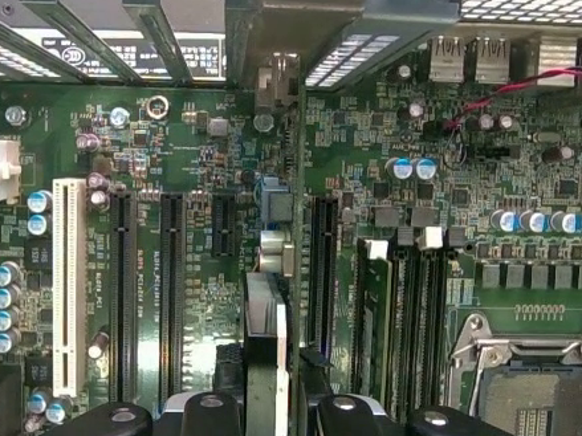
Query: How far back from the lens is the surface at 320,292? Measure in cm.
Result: 22.0 cm
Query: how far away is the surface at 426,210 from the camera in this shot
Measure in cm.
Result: 22.0 cm
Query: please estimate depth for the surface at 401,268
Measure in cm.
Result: 22.1 cm
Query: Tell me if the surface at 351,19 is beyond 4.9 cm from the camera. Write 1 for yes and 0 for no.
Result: 1
